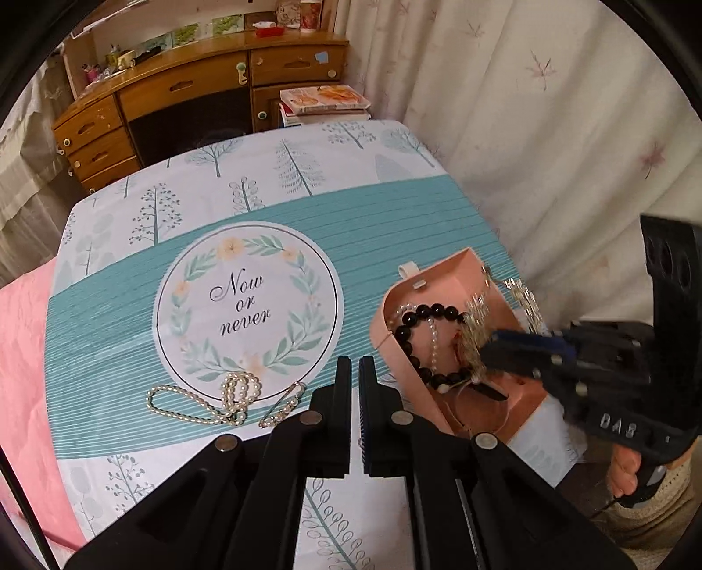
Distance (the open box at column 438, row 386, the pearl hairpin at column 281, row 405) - 142 millimeters
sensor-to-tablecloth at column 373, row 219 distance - 316 millimeters
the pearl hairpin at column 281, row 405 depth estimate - 215 millimeters
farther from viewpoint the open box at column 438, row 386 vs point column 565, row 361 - the open box at column 438, row 386
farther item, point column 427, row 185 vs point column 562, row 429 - point column 427, row 185
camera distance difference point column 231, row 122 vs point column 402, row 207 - 458 millimeters
